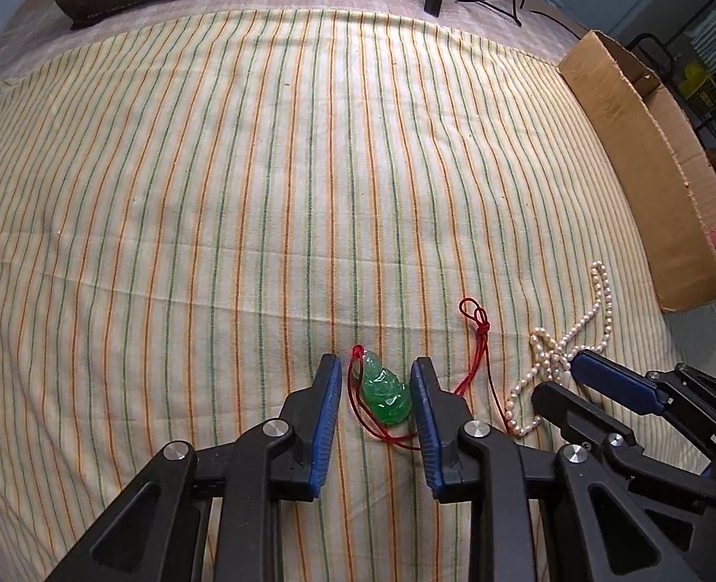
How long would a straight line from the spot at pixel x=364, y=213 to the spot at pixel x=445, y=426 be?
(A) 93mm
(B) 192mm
A

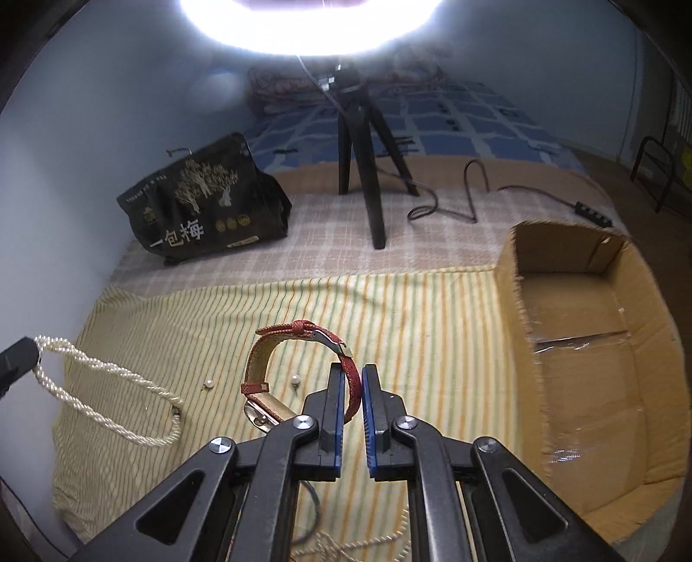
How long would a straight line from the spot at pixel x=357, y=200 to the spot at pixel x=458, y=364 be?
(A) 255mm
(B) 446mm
A

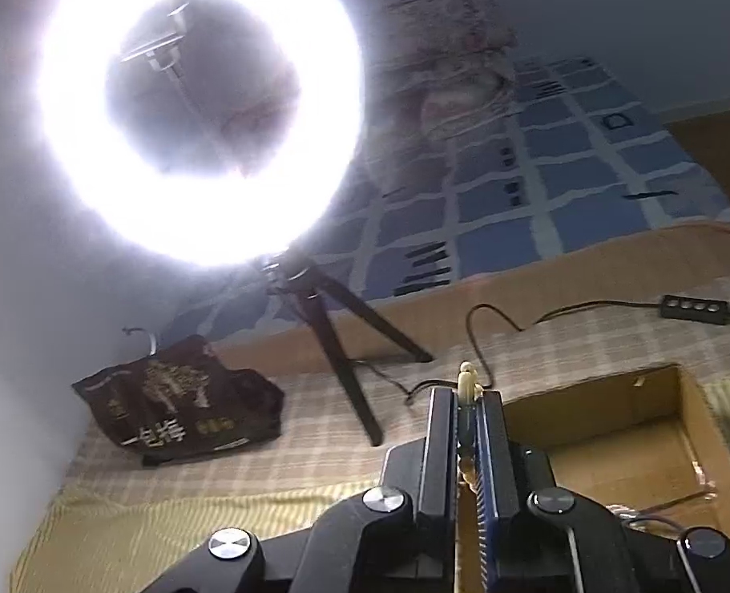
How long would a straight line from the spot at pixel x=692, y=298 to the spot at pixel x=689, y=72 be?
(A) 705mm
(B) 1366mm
B

